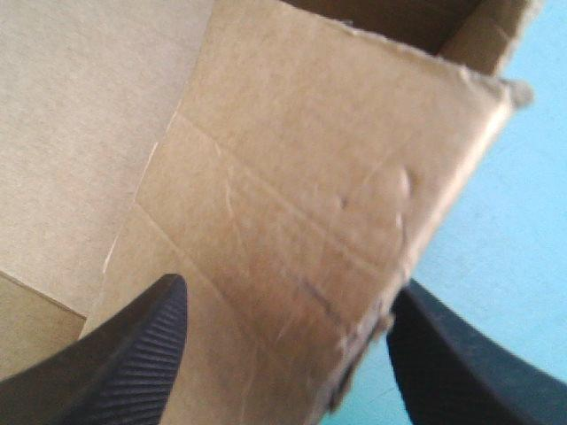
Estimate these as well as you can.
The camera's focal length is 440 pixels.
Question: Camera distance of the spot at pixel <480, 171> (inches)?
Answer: Maybe 8.1 inches.

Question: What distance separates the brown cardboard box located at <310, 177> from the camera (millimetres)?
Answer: About 125 millimetres.

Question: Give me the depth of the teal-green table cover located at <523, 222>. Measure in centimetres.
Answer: 20.7 centimetres or so.

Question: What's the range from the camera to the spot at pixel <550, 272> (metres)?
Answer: About 0.208 metres.

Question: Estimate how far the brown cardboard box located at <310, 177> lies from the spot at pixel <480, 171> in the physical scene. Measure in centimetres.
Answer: Roughly 11.8 centimetres in a straight line.

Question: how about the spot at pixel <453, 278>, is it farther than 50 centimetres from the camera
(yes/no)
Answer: No.

